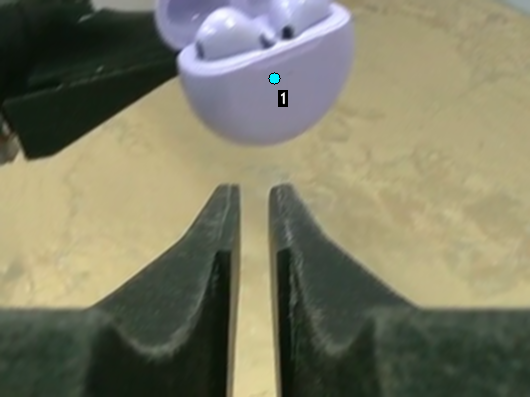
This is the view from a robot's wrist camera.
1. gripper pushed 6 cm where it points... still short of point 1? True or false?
False.
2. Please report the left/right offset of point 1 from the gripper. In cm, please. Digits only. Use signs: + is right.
0.5
